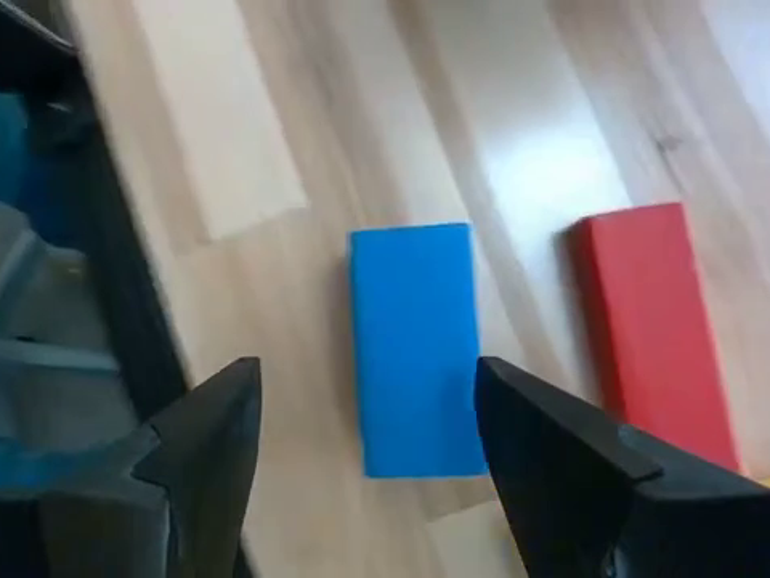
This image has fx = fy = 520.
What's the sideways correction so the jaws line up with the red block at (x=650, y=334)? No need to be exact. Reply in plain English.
With respect to the gripper tips, the lateral displacement of the red block at (x=650, y=334) is 75 mm right.

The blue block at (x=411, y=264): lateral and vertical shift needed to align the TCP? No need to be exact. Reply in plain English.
To aim the arm at the blue block at (x=411, y=264), jog it 13 mm right and 16 mm up.

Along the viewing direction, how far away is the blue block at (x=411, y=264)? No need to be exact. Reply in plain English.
In this image, the depth of the blue block at (x=411, y=264) is roughly 130 mm.

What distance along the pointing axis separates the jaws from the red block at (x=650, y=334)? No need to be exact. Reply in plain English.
The approach-axis offset between the TCP and the red block at (x=650, y=334) is 24 mm.

